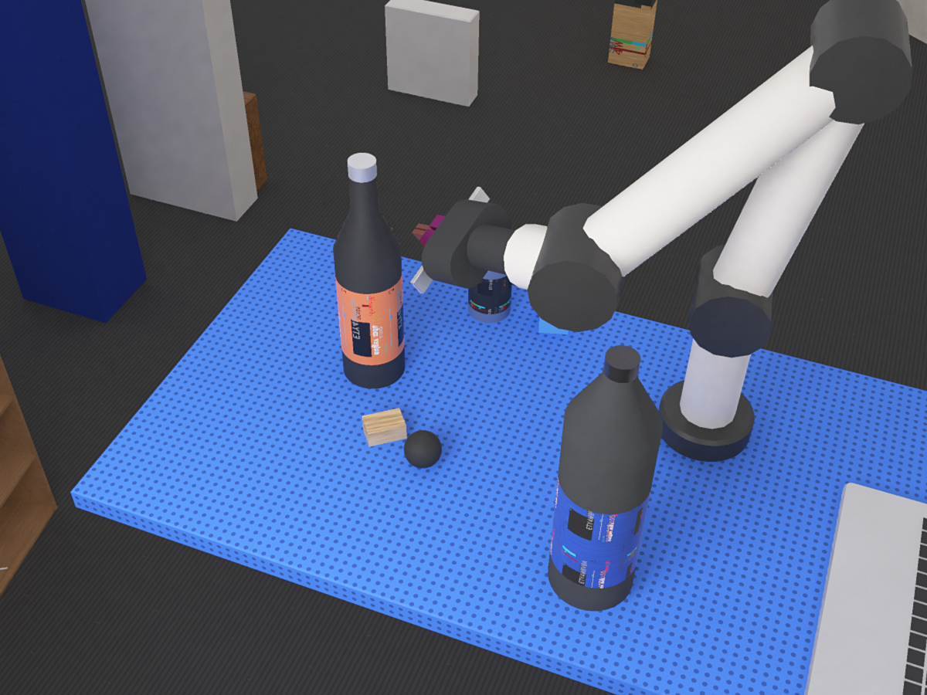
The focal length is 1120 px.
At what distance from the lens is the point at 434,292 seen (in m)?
1.48

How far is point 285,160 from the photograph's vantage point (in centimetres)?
330.8

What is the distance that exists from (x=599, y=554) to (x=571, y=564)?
0.128 ft

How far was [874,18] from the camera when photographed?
931mm

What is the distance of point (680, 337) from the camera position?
142.6 cm

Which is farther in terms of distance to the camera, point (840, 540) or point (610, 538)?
point (840, 540)

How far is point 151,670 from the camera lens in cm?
207.9

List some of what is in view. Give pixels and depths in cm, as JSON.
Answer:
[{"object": "block", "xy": [384, 427], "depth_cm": 127.5}, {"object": "ball", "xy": [422, 449], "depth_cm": 123.2}]

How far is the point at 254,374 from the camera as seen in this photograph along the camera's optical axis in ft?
4.49

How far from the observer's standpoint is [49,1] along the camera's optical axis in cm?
228.4

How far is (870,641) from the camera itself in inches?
42.96

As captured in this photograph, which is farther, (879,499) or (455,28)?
(455,28)

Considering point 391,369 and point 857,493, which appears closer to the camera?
point 857,493

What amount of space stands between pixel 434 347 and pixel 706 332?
1.256ft

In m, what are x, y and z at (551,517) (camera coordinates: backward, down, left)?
(-1.213, 0.183, -0.095)

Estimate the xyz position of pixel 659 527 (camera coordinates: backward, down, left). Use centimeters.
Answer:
(-120.5, 19.3, -21.0)

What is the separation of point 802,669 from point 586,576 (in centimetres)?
22.5

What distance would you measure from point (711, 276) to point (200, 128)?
80.68 inches
